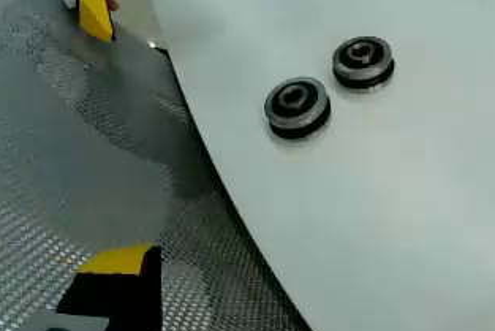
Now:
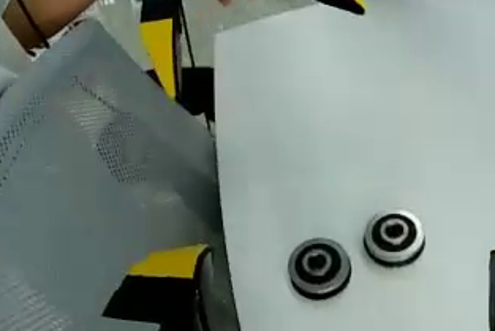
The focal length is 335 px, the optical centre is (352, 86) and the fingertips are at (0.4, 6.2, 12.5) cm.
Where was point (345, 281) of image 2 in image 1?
[325, 110]
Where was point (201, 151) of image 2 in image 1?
[154, 71]
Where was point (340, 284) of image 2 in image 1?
[320, 114]
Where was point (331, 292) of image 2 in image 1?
[312, 119]
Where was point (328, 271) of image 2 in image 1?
[305, 102]
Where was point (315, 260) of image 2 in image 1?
[291, 96]
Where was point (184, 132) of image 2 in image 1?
[134, 58]
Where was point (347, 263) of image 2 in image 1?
[323, 92]
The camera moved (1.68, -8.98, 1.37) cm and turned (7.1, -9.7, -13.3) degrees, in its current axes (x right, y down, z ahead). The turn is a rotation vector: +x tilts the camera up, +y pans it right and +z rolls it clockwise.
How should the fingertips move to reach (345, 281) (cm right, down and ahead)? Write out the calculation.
In image 1: (325, 110)
Lens distortion: too large to triangulate
Estimated depth ≈ 19.6 cm
Right of the camera ≈ -0.5 cm
Down from the camera ≈ 12.9 cm
From the fingertips = (right, down, depth) − fingertips = (-0.5, 12.9, 19.6) − (0.4, 6.2, 12.5) = (-0.9, 6.7, 7.1) cm
Between the fingers? no
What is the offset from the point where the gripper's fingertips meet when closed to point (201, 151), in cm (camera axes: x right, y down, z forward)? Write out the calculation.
In image 1: (154, 71)
Lens distortion: too large to triangulate
Estimated depth ≈ 33.1 cm
Right of the camera ≈ -16.2 cm
Down from the camera ≈ 6.9 cm
From the fingertips = (right, down, depth) − fingertips = (-16.2, 6.9, 33.1) − (0.4, 6.2, 12.5) = (-16.6, 0.7, 20.6) cm
Between the fingers? no
